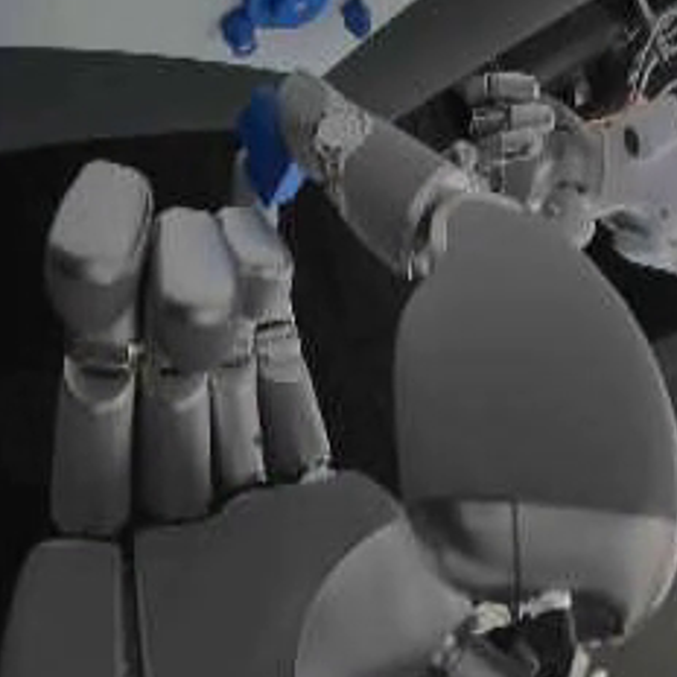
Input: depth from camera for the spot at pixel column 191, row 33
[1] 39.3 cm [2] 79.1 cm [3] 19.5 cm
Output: [3]
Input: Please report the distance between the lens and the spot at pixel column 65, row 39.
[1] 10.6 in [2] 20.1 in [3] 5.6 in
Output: [3]
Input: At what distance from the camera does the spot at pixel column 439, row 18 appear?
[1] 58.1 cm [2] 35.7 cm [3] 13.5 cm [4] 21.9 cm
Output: [2]
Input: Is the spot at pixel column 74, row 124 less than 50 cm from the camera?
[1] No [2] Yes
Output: [2]
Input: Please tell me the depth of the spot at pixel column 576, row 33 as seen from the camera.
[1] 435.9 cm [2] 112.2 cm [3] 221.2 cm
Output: [2]
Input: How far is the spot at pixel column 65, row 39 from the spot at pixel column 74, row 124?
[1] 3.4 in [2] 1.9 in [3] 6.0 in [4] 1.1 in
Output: [1]
